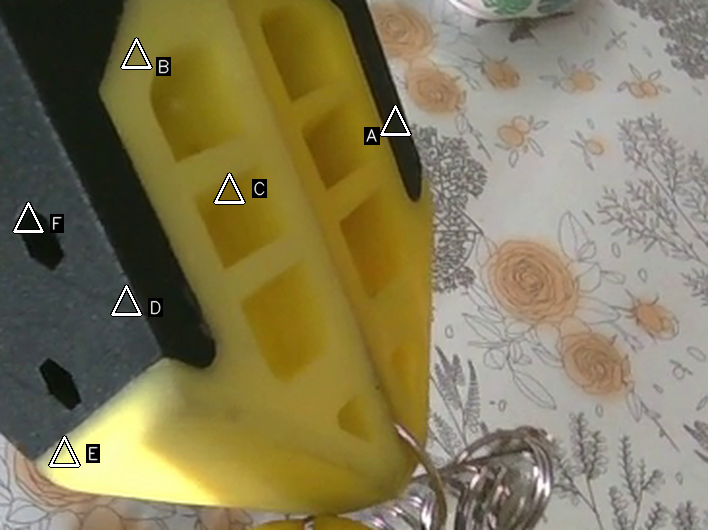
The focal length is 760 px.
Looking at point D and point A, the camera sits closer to point D.
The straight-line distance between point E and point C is 3.4 cm.
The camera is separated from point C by 7.4 cm.
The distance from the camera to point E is 8.0 cm.
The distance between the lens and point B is 6.5 cm.
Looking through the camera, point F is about 6.6 cm away.
